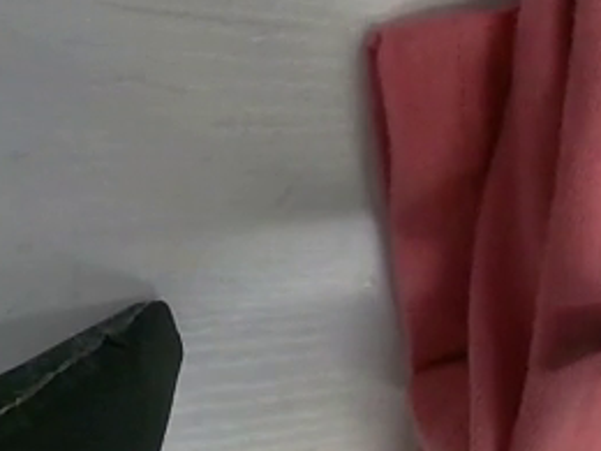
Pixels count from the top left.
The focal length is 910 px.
| the surface at (280,343) vs the surface at (442,72) nearer | The surface at (442,72). |
| d(the surface at (42,42), the surface at (310,186)) | 4.8 centimeters. |
| the surface at (42,42) depth value | 12.8 centimeters. |
| est. distance the surface at (299,299) to the surface at (442,72) | 4.8 centimeters. |
| depth to the surface at (49,250) | 14.3 centimeters. |
| distance camera to the surface at (299,299) | 16.4 centimeters. |
| measured depth of the surface at (310,186) | 15.3 centimeters. |
